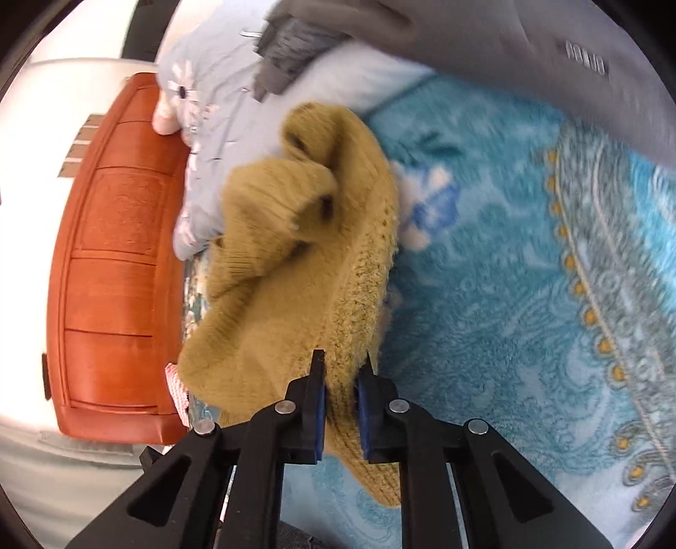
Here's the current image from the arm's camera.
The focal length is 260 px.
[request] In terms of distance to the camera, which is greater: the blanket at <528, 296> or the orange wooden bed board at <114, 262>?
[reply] The orange wooden bed board
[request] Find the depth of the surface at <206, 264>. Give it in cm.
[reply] 59.8 centimetres
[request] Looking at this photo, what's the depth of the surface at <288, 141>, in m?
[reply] 0.178 metres
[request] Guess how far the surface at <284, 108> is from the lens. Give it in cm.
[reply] 24.0 centimetres
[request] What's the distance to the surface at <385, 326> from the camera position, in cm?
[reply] 17.8 centimetres
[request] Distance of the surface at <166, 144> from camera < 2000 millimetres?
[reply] Yes
